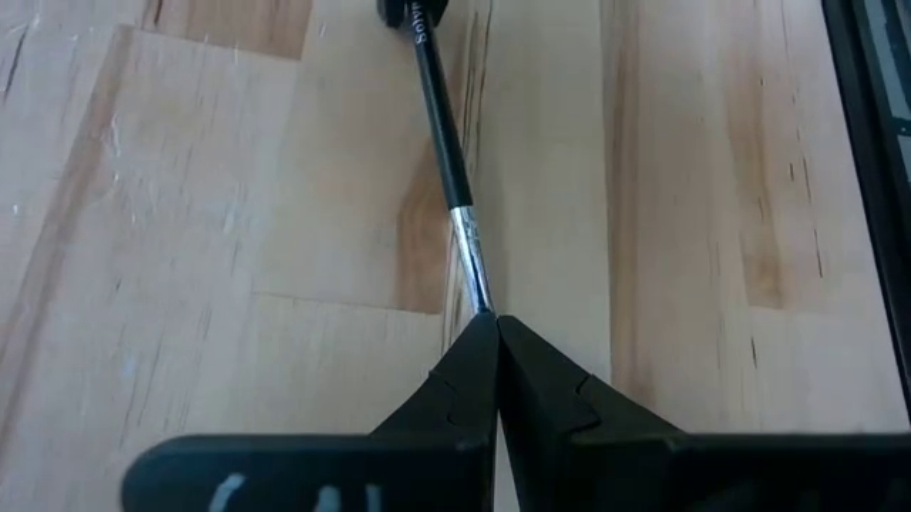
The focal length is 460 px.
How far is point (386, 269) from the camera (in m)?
0.105
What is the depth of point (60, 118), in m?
0.098
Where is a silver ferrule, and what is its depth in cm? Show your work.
Position in the image: (460, 214)
Edge pixels: (460, 206), (484, 310)
Apparent size = sqrt((484 - 460)^2 + (310 - 206)^2) = 107 px
True size ≈ 2.4 cm
Distance = focal length * true size / apparent size = 460 * 2.4 / 107 = 10.3 cm
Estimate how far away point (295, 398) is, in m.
0.094
